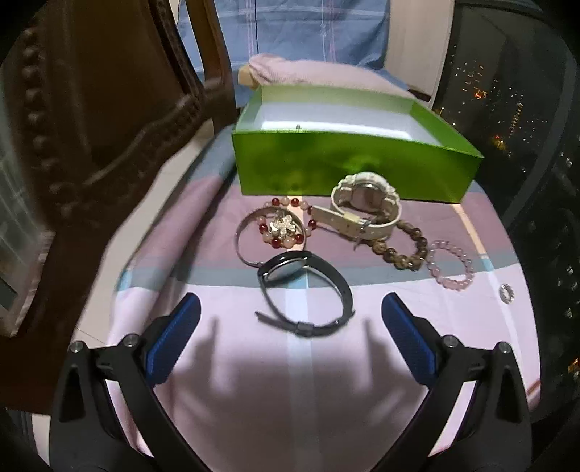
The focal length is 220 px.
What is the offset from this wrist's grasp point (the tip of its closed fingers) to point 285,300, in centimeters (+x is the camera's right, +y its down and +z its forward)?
(-0.3, 1.5, 2.2)

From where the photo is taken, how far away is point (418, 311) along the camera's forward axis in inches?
5.62

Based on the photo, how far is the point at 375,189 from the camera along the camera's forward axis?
0.187 m

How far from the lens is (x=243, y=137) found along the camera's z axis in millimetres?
176

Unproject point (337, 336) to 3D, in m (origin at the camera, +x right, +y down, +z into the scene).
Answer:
(0.032, 0.071, 0.134)

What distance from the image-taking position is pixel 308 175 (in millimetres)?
207

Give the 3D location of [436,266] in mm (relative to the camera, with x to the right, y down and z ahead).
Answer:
(133, 33, 168)

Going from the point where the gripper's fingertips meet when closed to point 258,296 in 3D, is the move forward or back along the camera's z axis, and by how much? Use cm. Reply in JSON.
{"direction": "forward", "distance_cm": 2.3}

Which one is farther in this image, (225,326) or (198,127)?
(198,127)

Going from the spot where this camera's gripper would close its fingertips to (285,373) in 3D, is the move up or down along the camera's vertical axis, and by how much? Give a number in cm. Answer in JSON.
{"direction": "down", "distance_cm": 5.4}

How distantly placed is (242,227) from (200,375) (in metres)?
0.126

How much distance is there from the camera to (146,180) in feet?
0.444

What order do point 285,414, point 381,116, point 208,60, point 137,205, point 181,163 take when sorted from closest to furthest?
point 285,414, point 137,205, point 181,163, point 208,60, point 381,116

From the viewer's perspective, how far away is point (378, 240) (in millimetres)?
180

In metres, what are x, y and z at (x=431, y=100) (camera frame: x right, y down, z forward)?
(0.763, -0.697, 0.869)

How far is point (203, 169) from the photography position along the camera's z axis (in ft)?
0.699

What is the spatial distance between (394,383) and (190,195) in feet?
0.716

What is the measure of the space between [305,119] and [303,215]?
22.5cm

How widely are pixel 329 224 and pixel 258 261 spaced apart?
0.067 metres

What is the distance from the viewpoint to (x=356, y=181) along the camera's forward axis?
0.189 metres

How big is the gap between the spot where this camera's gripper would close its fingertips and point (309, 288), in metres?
0.033

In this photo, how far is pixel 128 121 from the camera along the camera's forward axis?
112 mm

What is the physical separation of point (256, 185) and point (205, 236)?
7.1 cm

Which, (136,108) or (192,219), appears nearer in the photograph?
(136,108)

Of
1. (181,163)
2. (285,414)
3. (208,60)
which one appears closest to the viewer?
(285,414)

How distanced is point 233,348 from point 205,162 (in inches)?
7.33
